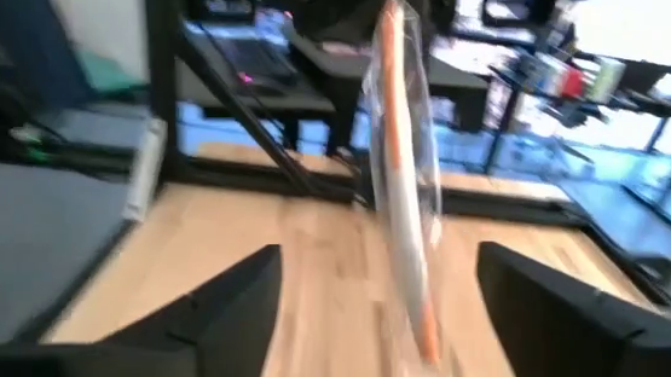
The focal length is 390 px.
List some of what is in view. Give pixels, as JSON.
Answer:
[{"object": "orange-and-white wrapped brush", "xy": [405, 202]}]

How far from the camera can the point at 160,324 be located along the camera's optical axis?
2.45 inches

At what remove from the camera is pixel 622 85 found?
226.6 cm

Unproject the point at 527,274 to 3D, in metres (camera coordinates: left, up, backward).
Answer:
(-0.040, -0.018, -0.080)

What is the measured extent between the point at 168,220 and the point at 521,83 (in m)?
2.34

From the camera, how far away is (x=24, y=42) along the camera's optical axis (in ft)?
8.00

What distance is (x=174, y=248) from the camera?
50.3cm

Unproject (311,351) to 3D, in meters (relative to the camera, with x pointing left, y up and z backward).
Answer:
(0.024, -0.164, -0.394)

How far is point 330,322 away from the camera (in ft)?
1.41

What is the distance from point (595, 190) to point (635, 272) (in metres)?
3.12

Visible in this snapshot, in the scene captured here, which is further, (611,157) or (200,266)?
(611,157)

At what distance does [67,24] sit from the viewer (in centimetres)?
315.6

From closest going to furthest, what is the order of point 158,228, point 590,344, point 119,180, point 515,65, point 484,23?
point 590,344 → point 484,23 → point 158,228 → point 119,180 → point 515,65

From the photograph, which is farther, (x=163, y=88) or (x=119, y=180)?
(x=119, y=180)

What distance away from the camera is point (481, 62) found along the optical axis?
3282mm

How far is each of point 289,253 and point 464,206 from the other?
1.100 feet

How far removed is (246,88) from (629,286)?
2.620 feet

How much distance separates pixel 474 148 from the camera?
10.738 feet
